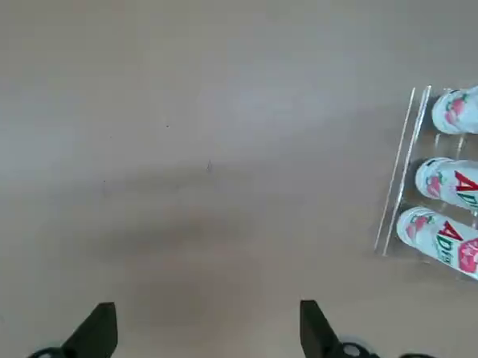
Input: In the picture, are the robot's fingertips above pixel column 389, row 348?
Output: yes
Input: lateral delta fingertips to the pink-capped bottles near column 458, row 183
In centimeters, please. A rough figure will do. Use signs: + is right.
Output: 32
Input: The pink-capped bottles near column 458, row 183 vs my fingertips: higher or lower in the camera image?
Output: higher
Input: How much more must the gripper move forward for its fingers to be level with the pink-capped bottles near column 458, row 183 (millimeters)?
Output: 266
